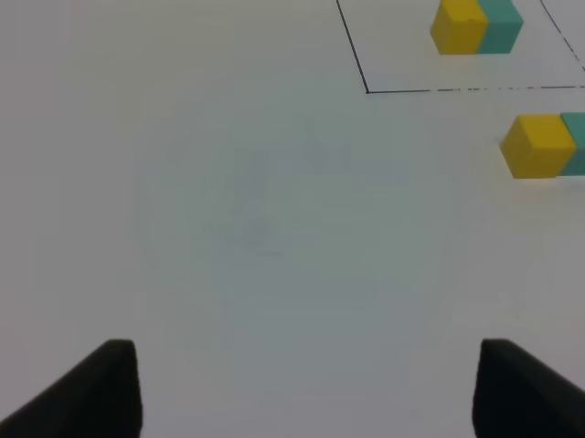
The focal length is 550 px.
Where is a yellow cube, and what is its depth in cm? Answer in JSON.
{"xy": [539, 145], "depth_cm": 46.7}
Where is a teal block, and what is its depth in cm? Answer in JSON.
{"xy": [573, 120], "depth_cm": 48.5}
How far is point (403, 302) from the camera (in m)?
0.404
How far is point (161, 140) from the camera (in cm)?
48.9
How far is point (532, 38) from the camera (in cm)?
61.9
